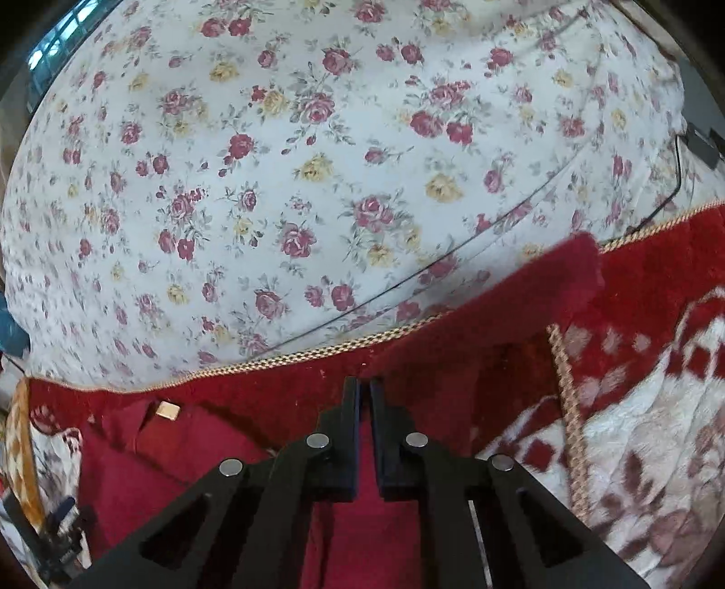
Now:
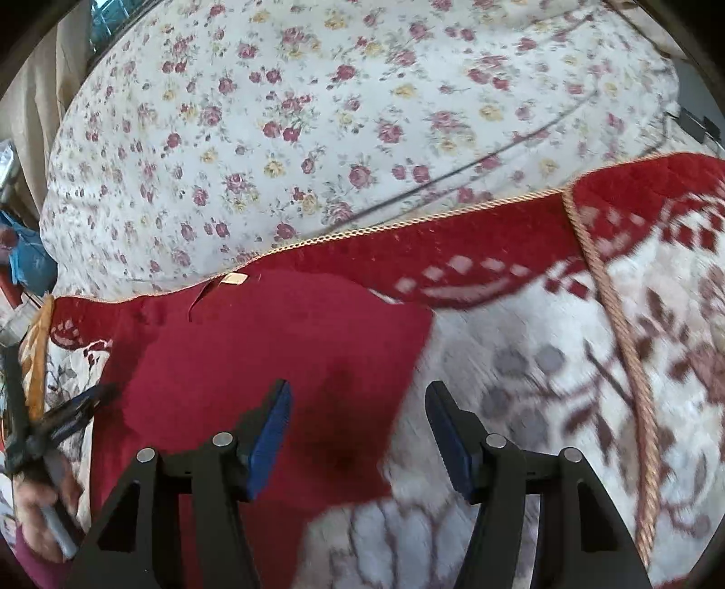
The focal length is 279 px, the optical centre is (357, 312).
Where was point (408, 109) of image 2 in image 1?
[320, 201]
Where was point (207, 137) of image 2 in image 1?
[111, 248]
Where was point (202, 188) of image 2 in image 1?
[120, 307]
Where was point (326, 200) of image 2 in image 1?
[237, 331]
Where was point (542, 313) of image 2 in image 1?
hidden
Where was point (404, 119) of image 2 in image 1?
[315, 218]
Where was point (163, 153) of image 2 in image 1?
[80, 262]
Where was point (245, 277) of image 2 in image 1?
[177, 409]
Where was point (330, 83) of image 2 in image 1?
[222, 165]
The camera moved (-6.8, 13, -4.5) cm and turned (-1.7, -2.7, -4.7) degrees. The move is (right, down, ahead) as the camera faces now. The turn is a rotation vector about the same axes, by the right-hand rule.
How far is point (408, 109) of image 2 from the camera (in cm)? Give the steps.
Match in image 1: (320, 201)
Lens distortion: too large to triangulate
Depth ≈ 24.5 cm
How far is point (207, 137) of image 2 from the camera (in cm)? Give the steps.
Match in image 1: (111, 248)
Lens distortion: too large to triangulate
Depth ≈ 27.8 cm
